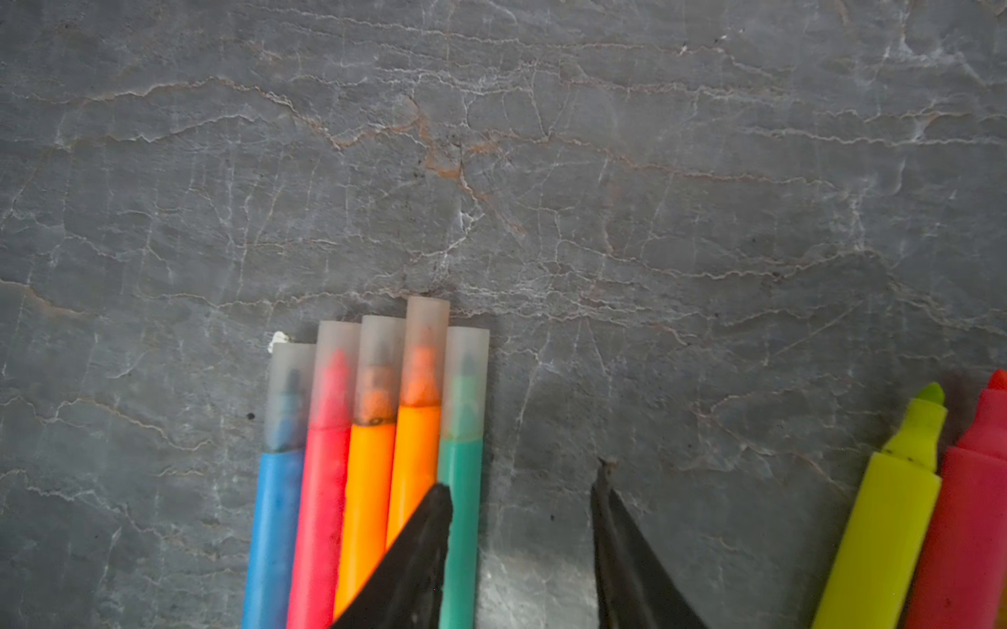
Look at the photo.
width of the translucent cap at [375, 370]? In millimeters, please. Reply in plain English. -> The translucent cap at [375, 370] is roughly 15 millimeters across.
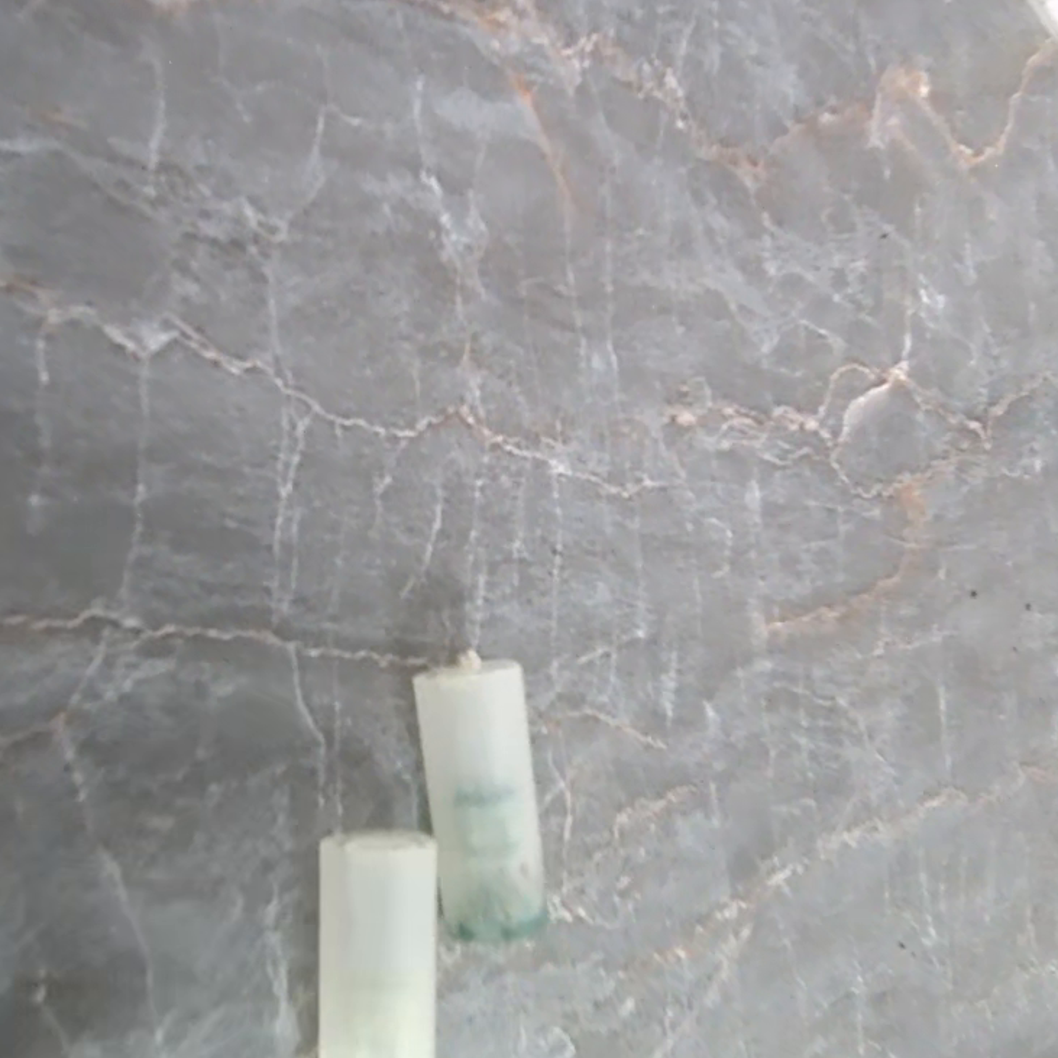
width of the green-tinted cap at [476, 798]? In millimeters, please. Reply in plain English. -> The green-tinted cap at [476, 798] is roughly 15 millimeters across.
